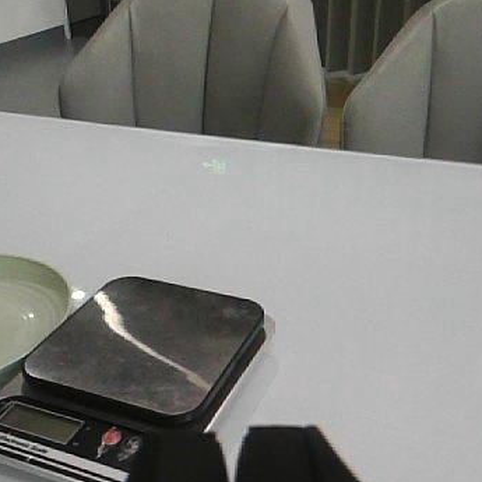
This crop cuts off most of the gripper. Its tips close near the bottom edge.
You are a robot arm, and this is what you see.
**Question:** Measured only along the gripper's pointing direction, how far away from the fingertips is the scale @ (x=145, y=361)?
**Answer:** 12.6in

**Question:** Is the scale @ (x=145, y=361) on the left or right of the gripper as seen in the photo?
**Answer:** left

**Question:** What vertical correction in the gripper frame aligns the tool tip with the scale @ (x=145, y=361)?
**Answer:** 5.3in down

